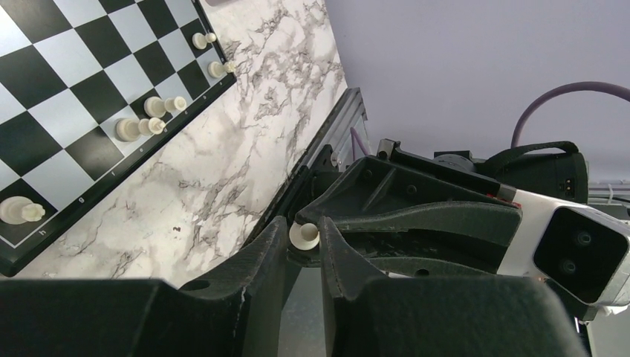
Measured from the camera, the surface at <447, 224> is 18 centimetres away.
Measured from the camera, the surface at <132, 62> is 27 centimetres away.
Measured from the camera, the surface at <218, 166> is 39 centimetres away.
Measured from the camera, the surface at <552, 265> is 18 centimetres away.
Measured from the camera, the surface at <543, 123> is 68 centimetres away.
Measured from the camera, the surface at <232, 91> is 41 centimetres away.
